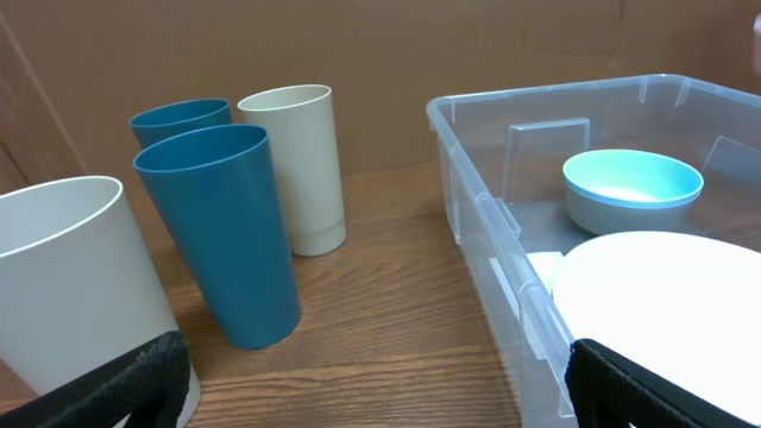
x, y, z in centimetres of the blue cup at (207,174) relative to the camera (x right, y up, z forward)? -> (-10.5, 2.5, 23.2)
